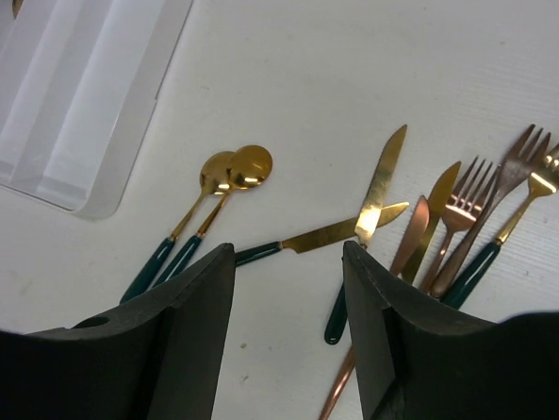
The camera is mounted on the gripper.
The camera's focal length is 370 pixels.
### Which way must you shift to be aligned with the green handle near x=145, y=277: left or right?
Left

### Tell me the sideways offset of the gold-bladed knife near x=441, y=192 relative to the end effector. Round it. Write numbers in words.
Twelve centimetres right

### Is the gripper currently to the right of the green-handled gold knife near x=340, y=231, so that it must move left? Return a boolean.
False

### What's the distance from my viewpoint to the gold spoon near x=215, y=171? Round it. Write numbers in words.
Thirty-six centimetres

